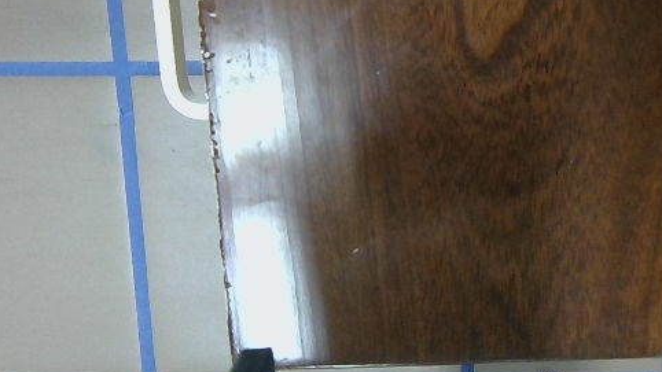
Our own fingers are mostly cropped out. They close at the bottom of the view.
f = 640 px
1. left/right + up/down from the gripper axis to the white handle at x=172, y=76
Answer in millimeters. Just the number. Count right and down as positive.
[-120, -67]
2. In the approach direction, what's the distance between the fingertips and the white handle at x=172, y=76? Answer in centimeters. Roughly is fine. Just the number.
13
